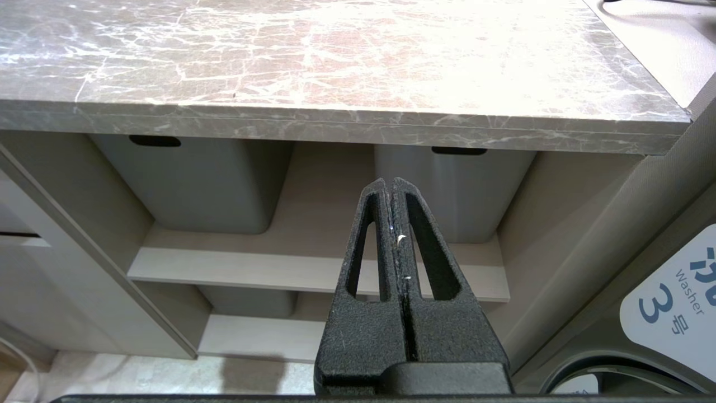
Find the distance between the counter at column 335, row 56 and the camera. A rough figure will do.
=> 14 in.
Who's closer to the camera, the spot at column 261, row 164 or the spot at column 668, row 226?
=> The spot at column 668, row 226.
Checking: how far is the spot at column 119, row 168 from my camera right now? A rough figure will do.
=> 23 in.
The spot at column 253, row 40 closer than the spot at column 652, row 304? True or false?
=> False.
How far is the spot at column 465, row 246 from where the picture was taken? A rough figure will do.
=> 28 in.
